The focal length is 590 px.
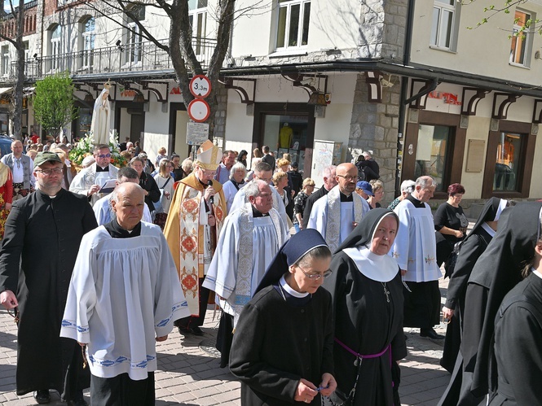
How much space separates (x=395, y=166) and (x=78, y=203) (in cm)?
1196

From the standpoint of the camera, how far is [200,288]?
6759mm

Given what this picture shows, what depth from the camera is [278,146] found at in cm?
1830

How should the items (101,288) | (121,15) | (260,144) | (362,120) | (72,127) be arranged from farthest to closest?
(72,127) → (121,15) → (260,144) → (362,120) → (101,288)

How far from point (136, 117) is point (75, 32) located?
6.78 metres

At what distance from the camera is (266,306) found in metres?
3.16

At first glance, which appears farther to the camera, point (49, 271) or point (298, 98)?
point (298, 98)

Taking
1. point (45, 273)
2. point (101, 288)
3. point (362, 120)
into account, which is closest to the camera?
point (101, 288)

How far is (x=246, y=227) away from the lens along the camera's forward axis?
548 cm

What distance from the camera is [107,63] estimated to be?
83.4 ft

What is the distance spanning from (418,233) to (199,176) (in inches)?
105

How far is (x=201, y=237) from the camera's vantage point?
6728 mm

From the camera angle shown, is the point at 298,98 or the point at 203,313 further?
the point at 298,98

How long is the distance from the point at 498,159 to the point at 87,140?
1400cm

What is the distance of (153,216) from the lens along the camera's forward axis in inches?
416

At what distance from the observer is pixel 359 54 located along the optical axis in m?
15.1

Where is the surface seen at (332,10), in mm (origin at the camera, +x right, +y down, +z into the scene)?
(1656, -5148, 15776)

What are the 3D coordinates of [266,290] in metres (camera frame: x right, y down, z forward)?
(-0.02, 0.48, 3.22)

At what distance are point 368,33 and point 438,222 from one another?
28.2ft

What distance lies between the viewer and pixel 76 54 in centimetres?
2797

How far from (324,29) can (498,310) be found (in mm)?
14183

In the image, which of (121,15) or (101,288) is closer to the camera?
(101,288)

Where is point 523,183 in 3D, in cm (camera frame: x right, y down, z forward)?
(870, -67, 2043)
